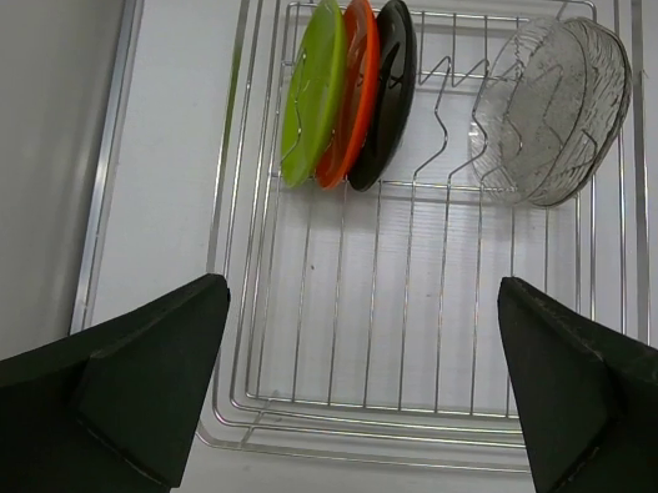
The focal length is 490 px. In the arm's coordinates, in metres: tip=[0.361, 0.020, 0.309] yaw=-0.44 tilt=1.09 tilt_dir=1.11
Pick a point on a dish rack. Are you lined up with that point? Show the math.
Dish rack: at (363, 352)
Going straight down, the gripper lands at: (365, 317)
Error right in the picture ≈ -0.001 m
Error up in the picture ≈ -0.030 m
Picture right, in the arm's axes = (cos(yaw), sin(yaw)) = (cos(-0.44), sin(-0.44)) = (0.905, -0.426)
Picture up, in the arm's axes = (-sin(yaw), cos(yaw)) = (0.426, 0.905)
Move = error right × picture right + error up × picture up = -0.001 × (0.905, -0.426) + (-0.030) × (0.426, 0.905) = (-0.014, -0.027) m
Goal = tip + move = (0.361, 0.020) + (-0.014, -0.027) = (0.347, -0.007) m
Length of the move = √((-0.014)² + (-0.027)²) = 0.030 m
Lined up (within 0.02 m)? 0.030 ≥ 0.02, so no
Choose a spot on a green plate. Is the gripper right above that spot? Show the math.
Green plate: at (316, 84)
Going straight down, the gripper lands at: (365, 317)
Error right in the picture ≈ -0.036 m
Error up in the picture ≈ 0.166 m
Picture right, in the arm's axes = (cos(yaw), sin(yaw)) = (cos(-0.44), sin(-0.44)) = (0.905, -0.426)
Picture up, in the arm's axes = (-sin(yaw), cos(yaw)) = (0.426, 0.905)
Move = error right × picture right + error up × picture up = -0.036 × (0.905, -0.426) + 0.166 × (0.426, 0.905) = (0.038, 0.166) m
Goal = tip + move = (0.361, 0.020) + (0.038, 0.166) = (0.399, 0.186) m
Length of the move = √(0.038² + 0.166²) = 0.170 m
Lined up (within 0.02 m)? 0.170 ≥ 0.02, so no
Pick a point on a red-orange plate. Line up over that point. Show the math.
Red-orange plate: at (360, 84)
Going straight down, the gripper lands at: (365, 317)
Error right in the picture ≈ -0.004 m
Error up in the picture ≈ 0.154 m
Picture right, in the arm's axes = (cos(yaw), sin(yaw)) = (cos(-0.44), sin(-0.44)) = (0.905, -0.426)
Picture up, in the arm's axes = (-sin(yaw), cos(yaw)) = (0.426, 0.905)
Move = error right × picture right + error up × picture up = -0.004 × (0.905, -0.426) + 0.154 × (0.426, 0.905) = (0.062, 0.141) m
Goal = tip + move = (0.361, 0.020) + (0.062, 0.141) = (0.423, 0.161) m
Length of the move = √(0.062² + 0.141²) = 0.154 m
Lined up already (within 0.02 m)? 0.154 ≥ 0.02, so no
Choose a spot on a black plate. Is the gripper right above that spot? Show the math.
Black plate: at (396, 30)
Going straight down, the gripper lands at: (365, 317)
Error right in the picture ≈ 0.021 m
Error up in the picture ≈ 0.201 m
Picture right, in the arm's axes = (cos(yaw), sin(yaw)) = (cos(-0.44), sin(-0.44)) = (0.905, -0.426)
Picture up, in the arm's axes = (-sin(yaw), cos(yaw)) = (0.426, 0.905)
Move = error right × picture right + error up × picture up = 0.021 × (0.905, -0.426) + 0.201 × (0.426, 0.905) = (0.105, 0.173) m
Goal = tip + move = (0.361, 0.020) + (0.105, 0.173) = (0.466, 0.193) m
Length of the move = √(0.105² + 0.173²) = 0.202 m
Lined up (within 0.02 m)? 0.202 ≥ 0.02, so no
